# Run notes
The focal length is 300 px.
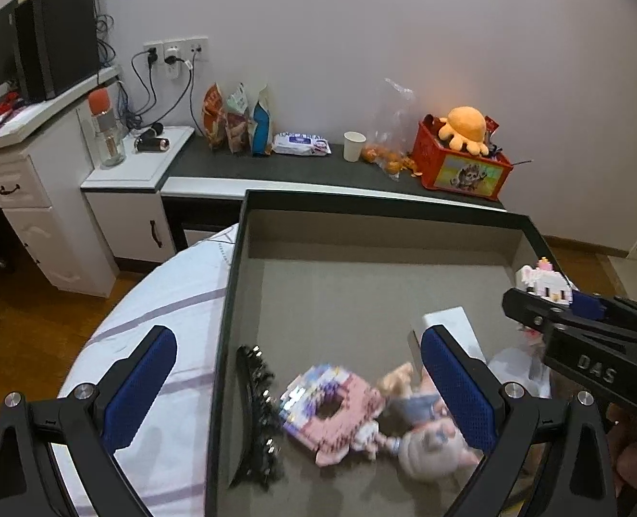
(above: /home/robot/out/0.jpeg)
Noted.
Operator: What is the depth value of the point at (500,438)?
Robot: Approx. 52 millimeters
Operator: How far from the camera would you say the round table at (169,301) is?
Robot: Approx. 206 millimeters
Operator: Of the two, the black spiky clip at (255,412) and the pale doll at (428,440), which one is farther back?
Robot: The black spiky clip
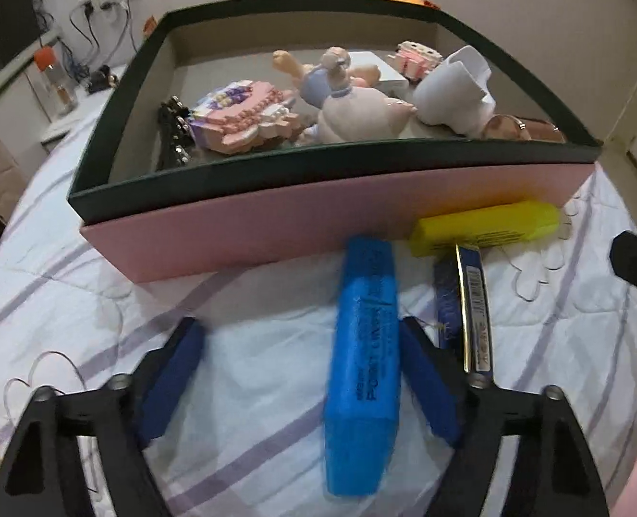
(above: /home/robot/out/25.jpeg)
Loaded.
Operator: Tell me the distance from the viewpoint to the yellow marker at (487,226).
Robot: Approx. 125 millimeters
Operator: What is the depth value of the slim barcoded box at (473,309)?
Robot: Approx. 105 millimeters
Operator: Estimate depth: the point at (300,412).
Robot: Approx. 98 millimeters
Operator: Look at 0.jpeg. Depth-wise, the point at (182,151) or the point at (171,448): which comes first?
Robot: The point at (171,448)
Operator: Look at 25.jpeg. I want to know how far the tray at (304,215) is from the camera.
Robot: Approx. 104 millimeters
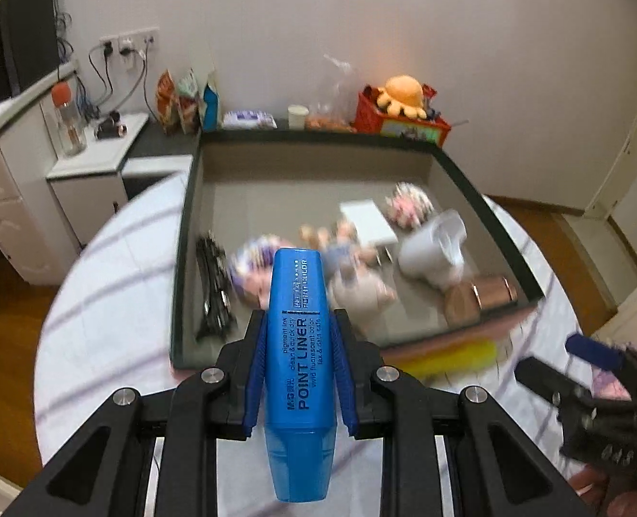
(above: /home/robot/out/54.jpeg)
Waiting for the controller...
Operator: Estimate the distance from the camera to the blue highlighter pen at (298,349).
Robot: Approx. 102 millimeters
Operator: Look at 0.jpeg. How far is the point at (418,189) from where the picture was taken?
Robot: Approx. 922 millimeters
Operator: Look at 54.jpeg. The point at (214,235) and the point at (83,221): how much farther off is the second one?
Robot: Approx. 578 millimeters
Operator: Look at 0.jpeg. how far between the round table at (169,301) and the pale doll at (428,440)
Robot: Approx. 200 millimeters
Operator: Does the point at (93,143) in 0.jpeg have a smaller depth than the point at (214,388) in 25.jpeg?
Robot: No
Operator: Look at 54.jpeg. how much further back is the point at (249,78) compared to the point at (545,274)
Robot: Approx. 620 millimeters
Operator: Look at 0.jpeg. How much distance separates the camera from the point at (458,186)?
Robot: Approx. 924 millimeters
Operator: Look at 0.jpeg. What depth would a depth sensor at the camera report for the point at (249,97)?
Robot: Approx. 845 millimeters
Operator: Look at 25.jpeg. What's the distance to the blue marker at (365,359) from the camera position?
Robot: Approx. 98 millimeters
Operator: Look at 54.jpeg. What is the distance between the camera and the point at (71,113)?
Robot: Approx. 609 millimeters
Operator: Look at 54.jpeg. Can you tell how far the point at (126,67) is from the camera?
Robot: Approx. 740 millimeters
